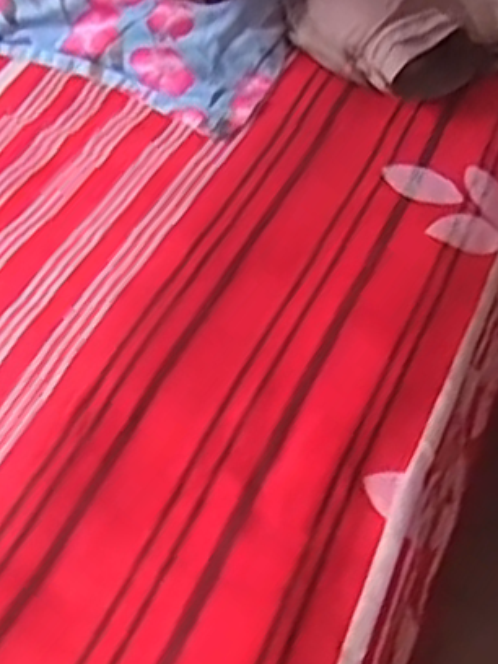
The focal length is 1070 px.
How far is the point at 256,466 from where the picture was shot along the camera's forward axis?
1.938 feet

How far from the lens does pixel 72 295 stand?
2.272ft

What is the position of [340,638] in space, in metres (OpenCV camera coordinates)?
(0.047, 0.155, 0.539)

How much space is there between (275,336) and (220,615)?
0.571ft

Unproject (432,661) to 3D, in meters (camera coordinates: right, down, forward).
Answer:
(0.180, 0.324, 1.043)

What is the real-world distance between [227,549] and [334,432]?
9.4 cm

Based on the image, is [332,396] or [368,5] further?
[368,5]

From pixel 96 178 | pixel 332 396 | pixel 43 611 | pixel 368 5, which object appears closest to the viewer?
pixel 43 611

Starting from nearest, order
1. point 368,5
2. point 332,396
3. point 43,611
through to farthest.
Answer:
point 43,611 < point 332,396 < point 368,5

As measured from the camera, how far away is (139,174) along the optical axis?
0.775 m

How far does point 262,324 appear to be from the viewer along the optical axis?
2.083 feet

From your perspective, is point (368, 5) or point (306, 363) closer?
point (306, 363)

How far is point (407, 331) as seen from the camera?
26.29 inches

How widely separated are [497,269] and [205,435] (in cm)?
26.5

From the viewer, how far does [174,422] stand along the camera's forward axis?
59.9cm

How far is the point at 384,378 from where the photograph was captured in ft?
2.093

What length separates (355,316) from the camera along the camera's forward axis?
0.677 meters

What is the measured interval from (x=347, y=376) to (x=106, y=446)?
146mm

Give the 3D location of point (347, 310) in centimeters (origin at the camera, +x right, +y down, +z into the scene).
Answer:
(6.3, -1.4, 67.6)

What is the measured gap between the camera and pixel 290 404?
0.616 m

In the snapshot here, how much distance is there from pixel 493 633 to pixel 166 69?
0.628 m

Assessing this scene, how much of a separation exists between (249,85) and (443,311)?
0.856 feet
